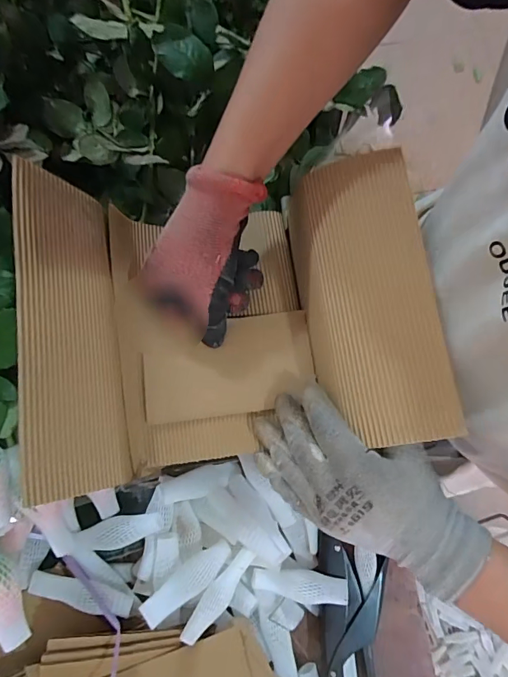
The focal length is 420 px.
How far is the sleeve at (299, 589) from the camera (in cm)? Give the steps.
Edge pixels: (252, 577), (348, 595)
Physical size ≈ 9.2 cm
Size in the image = √((348 - 252)² + (595 - 577)²) = 98 px
Depth = focal length · physical size / size in the image = 420 · 9.2 / 98 = 39.4 cm
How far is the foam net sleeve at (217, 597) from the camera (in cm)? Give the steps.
Edge pixels: (248, 550), (185, 644)
Physical size ≈ 10.1 cm
Size in the image = √((248 - 185)² + (644 - 550)²) = 113 px
Depth = focal length · physical size / size in the image = 420 · 10.1 / 113 = 37.5 cm
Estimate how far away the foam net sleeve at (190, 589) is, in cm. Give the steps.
Edge pixels: (144, 619), (229, 545)
Physical size ≈ 10.1 cm
Size in the image = √((229 - 144)² + (619 - 545)²) = 113 px
Depth = focal length · physical size / size in the image = 420 · 10.1 / 113 = 37.5 cm
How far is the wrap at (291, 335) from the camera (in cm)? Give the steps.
Edge pixels: (17, 333), (443, 333)
Physical size ≈ 31.1 cm
Size in the image = 443 - 17 = 426 px
Depth = focal length · physical size / size in the image = 420 · 31.1 / 426 = 30.7 cm
